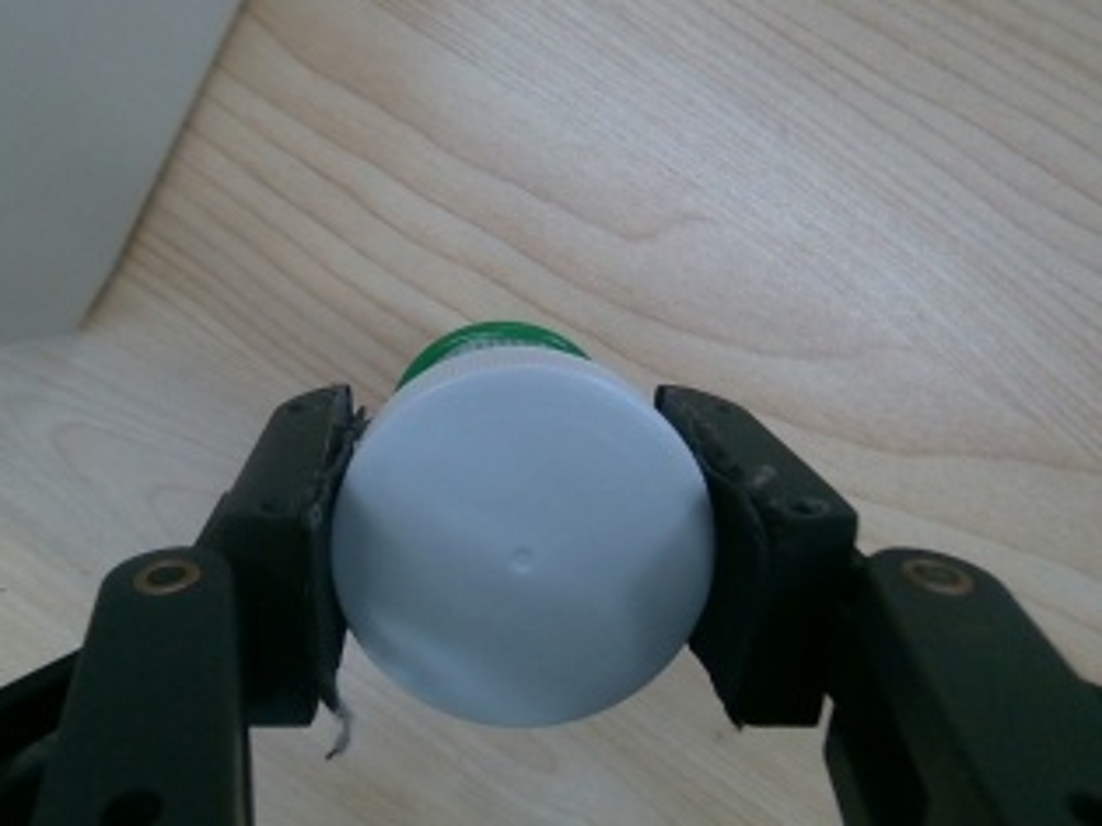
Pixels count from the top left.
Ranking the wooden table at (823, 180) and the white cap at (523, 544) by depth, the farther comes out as the wooden table.
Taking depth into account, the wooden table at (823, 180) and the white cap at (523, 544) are 5 in apart.
